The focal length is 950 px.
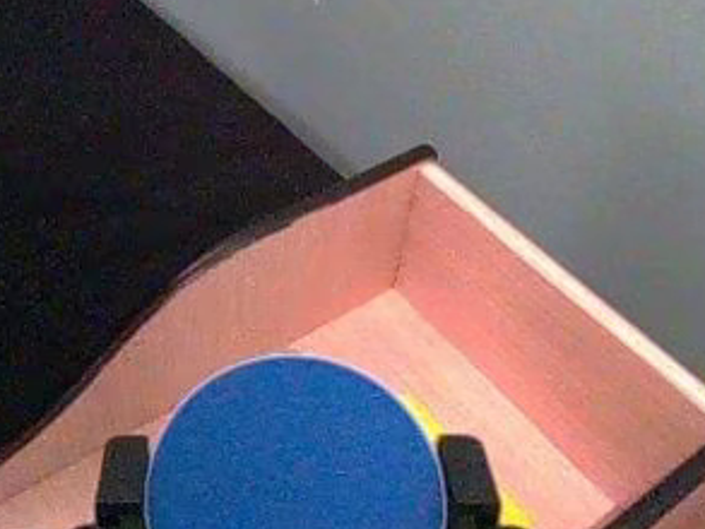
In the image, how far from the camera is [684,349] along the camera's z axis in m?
0.36

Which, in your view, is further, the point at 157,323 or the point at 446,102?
the point at 446,102

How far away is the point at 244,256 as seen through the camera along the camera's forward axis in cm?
24.7

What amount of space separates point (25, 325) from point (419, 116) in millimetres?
191

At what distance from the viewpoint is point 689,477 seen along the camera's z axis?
0.22 meters

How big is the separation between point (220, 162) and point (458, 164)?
127mm

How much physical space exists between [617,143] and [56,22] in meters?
0.34

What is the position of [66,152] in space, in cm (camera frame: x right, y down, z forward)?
(-14.4, -5.6, 46.1)

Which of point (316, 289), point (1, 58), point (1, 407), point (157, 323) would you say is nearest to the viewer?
point (157, 323)

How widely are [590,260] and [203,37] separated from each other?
0.26m

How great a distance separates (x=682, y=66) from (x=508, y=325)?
0.11 metres

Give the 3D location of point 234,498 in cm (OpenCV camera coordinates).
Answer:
(-1.9, 3.8, 15.6)

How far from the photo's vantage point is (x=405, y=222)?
28.9 cm

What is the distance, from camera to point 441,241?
0.924 feet

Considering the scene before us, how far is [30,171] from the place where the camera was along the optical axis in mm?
449

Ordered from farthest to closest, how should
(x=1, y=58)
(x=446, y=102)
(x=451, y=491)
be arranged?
(x=1, y=58) → (x=446, y=102) → (x=451, y=491)

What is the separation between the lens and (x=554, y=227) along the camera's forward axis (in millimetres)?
386

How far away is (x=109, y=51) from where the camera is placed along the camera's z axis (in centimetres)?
51.8

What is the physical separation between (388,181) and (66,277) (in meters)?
0.20

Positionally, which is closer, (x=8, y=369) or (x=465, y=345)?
(x=465, y=345)

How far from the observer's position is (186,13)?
0.53 metres

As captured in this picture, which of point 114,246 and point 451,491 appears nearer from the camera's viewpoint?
point 451,491

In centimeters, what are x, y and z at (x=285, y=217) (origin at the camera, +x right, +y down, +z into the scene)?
(-1.8, -1.3, 25.2)
